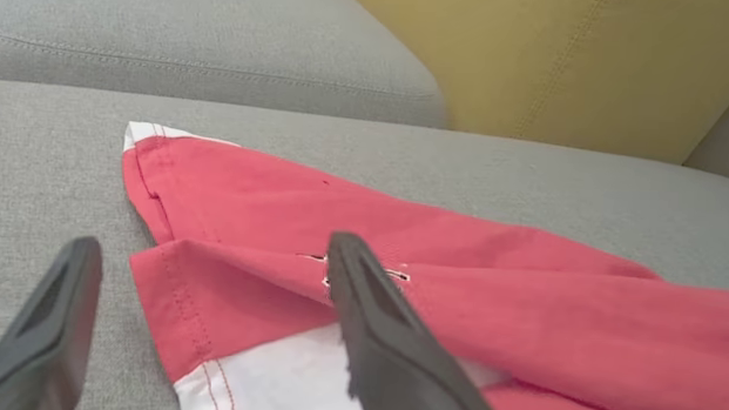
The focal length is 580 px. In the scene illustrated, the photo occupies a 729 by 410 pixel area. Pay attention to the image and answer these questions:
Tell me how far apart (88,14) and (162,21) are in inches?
2.92

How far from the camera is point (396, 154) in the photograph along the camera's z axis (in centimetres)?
41.7

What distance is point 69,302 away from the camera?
7.8 cm

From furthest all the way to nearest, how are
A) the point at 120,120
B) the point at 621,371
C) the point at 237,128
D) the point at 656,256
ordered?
the point at 656,256, the point at 237,128, the point at 120,120, the point at 621,371

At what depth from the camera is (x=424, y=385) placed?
0.079 metres

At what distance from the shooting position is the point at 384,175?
374 mm

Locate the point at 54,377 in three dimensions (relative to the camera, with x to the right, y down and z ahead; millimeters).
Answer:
(-41, 24, 70)

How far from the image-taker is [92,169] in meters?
0.272

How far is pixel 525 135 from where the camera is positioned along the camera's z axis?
73.5cm

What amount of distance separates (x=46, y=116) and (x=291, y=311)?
0.692ft

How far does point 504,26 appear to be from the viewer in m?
0.729

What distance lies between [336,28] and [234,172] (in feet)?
1.499

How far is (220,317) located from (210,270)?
1.8 centimetres

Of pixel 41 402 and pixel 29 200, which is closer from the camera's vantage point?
pixel 41 402

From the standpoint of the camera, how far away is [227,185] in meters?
0.276

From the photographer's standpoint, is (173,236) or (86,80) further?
(86,80)

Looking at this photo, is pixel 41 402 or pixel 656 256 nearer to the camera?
pixel 41 402

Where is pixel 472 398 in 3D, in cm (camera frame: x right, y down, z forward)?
(1.3, 2.4, 7.8)

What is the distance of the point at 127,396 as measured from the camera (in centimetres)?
18.0

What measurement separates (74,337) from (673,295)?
0.246 meters

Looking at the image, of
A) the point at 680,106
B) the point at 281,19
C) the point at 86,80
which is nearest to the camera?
the point at 86,80

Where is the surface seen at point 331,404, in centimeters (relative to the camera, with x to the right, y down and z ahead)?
(-1.1, 6.5, 19.0)

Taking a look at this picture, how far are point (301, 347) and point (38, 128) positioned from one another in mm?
205
